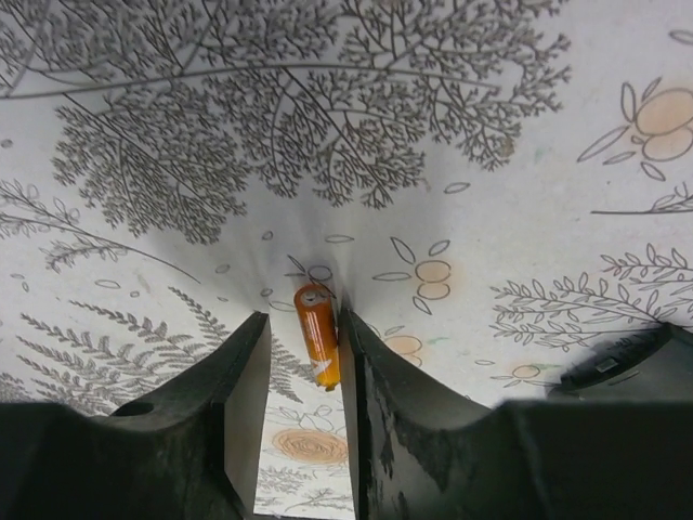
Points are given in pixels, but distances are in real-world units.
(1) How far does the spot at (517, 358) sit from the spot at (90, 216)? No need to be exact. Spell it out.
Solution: Fourteen centimetres.
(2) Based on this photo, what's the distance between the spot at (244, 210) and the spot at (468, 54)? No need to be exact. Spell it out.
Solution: Six centimetres.
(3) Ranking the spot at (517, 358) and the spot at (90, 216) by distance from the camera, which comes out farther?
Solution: The spot at (517, 358).
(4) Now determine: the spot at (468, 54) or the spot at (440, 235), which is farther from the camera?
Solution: The spot at (440, 235).
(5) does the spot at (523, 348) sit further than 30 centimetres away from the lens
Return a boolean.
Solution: False
